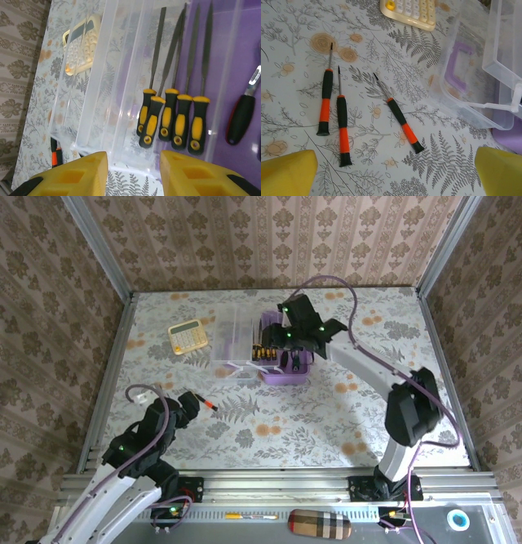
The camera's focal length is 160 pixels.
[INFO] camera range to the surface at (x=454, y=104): 26.5 centimetres
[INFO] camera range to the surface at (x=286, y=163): 7.4 centimetres
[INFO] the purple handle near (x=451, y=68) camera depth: 34.1 centimetres
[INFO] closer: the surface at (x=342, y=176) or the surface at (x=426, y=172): the surface at (x=342, y=176)
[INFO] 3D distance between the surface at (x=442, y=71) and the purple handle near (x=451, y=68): 4.2 centimetres
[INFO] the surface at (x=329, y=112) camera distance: 21.3 centimetres
